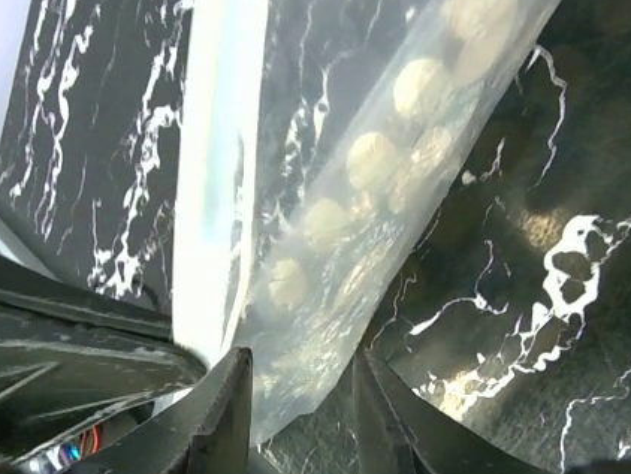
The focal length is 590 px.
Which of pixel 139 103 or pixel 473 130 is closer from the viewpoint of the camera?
pixel 473 130

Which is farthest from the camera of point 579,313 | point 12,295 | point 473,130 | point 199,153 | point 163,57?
point 163,57

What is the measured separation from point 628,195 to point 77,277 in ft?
1.350

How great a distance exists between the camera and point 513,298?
0.258 metres

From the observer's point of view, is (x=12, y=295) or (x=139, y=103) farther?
(x=139, y=103)

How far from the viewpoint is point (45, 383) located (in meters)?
0.156

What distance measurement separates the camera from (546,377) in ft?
0.808

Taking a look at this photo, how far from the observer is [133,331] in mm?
151

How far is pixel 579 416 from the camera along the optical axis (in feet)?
0.776

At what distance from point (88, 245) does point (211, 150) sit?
0.394 m

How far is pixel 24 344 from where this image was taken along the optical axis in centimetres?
14.0

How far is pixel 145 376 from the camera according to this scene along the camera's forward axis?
0.494 ft

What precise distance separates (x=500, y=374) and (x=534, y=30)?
150mm

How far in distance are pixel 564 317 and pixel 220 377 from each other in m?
0.176

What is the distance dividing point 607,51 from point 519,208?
0.070 metres

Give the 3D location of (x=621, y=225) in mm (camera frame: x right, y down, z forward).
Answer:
(121, -5, 234)

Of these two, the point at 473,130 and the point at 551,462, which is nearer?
the point at 551,462

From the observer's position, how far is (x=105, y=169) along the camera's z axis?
464 millimetres

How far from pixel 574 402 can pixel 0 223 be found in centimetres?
54.9

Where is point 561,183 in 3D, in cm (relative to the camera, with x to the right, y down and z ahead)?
(10.3, -2.2, 24.9)

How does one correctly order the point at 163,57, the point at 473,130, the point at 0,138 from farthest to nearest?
the point at 0,138
the point at 163,57
the point at 473,130

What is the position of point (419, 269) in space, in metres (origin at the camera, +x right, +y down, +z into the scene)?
(0.051, 0.016, 0.287)

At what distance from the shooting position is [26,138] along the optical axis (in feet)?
1.805
